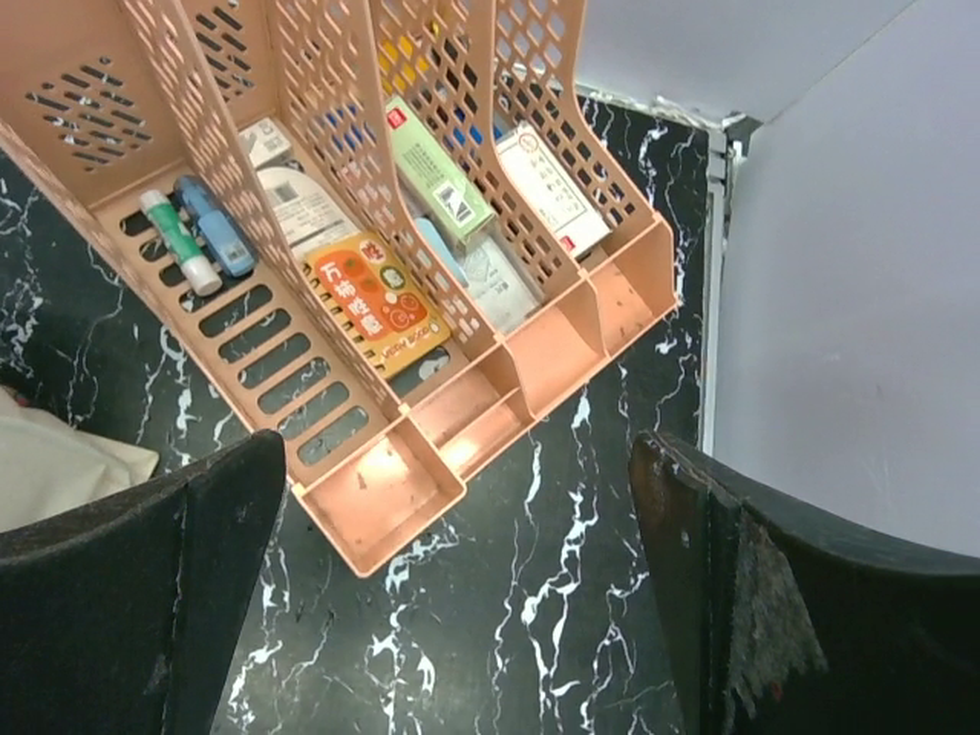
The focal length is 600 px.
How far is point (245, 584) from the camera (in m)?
0.12
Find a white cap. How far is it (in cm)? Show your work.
Location: (205, 282)
Opposite edges: (190, 257), (212, 292)
Size in the image = sqrt((212 - 190)^2 + (292 - 257)^2) = 41 px
Physical size ≈ 2.8 cm
Depth = focal length * physical size / size in the image = 600 * 2.8 / 41 = 41.0 cm
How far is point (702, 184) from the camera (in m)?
0.58
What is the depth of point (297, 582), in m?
0.43
